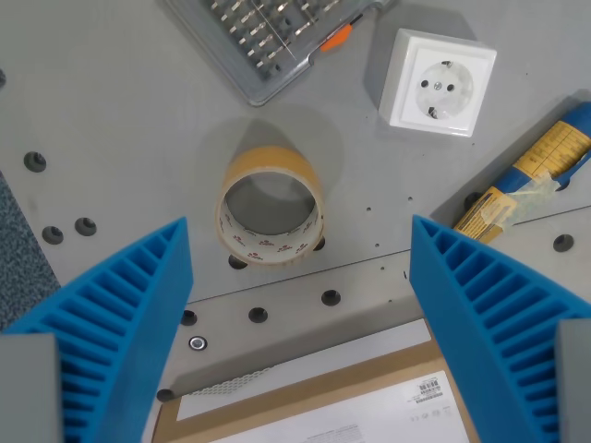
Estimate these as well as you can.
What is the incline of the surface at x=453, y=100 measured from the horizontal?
54°

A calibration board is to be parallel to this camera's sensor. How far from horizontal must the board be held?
26°

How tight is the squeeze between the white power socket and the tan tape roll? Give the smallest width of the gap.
7 cm

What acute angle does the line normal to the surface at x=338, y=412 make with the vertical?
8°

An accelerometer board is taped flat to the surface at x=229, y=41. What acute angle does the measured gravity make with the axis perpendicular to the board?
2°

